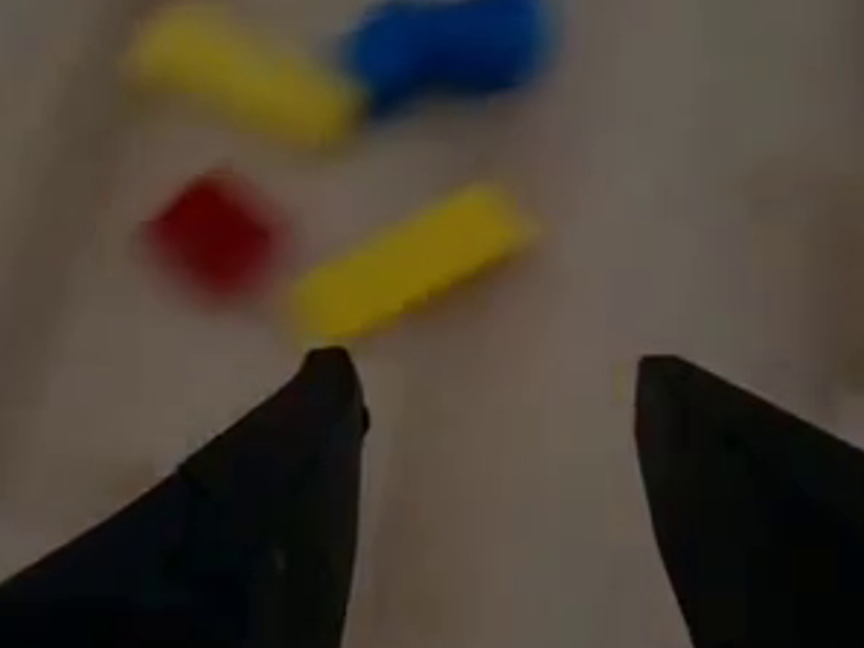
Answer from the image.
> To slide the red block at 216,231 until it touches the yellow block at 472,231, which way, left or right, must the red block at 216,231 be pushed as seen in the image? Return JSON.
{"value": "right"}
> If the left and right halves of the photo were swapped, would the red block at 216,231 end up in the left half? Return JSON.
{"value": "no"}
